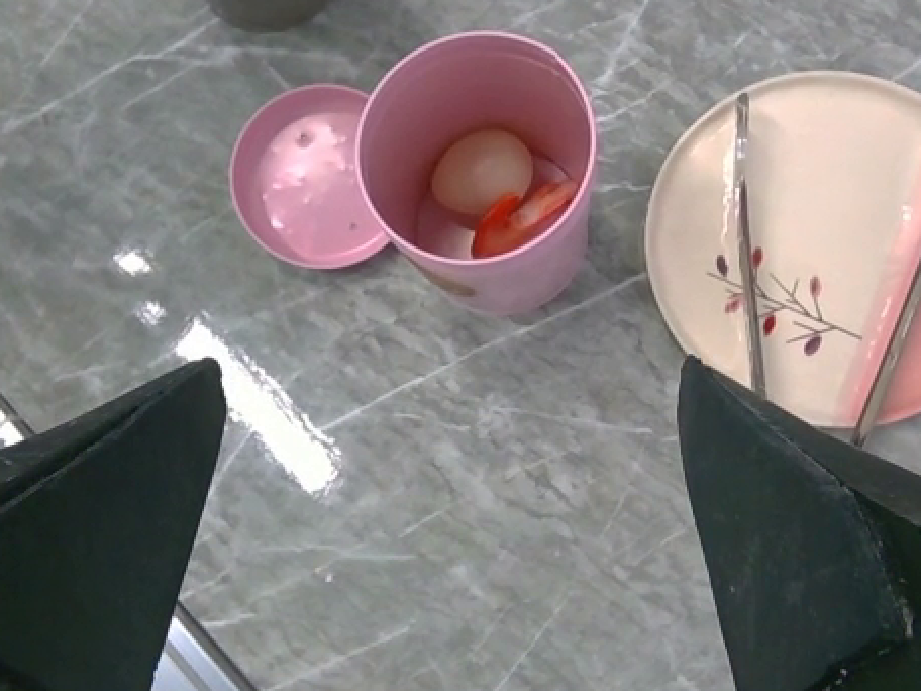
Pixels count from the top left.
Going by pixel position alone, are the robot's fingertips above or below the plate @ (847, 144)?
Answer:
below
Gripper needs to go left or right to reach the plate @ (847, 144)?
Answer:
right
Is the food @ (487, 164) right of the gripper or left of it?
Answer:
right
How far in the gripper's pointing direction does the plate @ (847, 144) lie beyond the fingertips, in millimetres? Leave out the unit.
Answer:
284
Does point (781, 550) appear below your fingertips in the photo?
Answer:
yes
